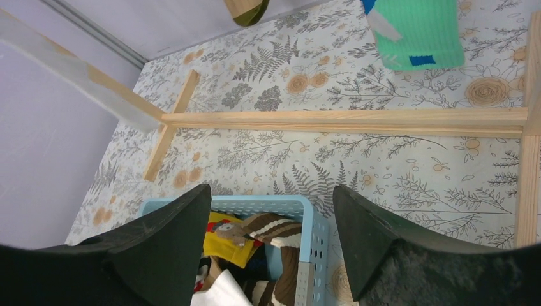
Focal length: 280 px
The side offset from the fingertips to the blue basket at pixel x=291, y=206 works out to 2 cm to the right.
